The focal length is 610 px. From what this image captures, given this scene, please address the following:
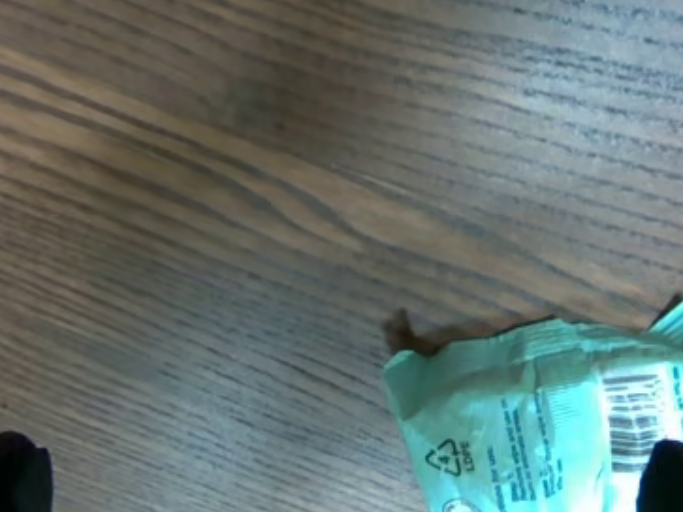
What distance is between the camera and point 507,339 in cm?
16.2

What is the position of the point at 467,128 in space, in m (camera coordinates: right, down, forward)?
(0.031, -0.031, 0.150)

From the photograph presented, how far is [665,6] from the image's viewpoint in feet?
0.454

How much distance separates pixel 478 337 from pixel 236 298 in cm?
6.7

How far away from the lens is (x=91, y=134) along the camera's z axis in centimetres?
16.1

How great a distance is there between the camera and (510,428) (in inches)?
5.80

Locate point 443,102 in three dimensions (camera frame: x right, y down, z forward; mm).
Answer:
(25, -37, 149)

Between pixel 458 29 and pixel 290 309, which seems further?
pixel 290 309

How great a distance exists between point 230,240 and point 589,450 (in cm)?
10.4

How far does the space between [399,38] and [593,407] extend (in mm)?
99

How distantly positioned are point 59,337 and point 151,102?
76 mm

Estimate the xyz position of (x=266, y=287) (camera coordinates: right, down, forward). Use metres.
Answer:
(-0.021, 0.008, 0.168)

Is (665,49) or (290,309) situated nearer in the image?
(665,49)

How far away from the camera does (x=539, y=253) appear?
157 millimetres

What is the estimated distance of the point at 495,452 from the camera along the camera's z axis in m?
0.148

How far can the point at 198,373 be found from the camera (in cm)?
17.7

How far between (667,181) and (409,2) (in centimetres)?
7.6

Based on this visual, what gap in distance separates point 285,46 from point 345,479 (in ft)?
0.404

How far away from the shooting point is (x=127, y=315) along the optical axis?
6.87 inches

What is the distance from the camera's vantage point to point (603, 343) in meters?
0.155
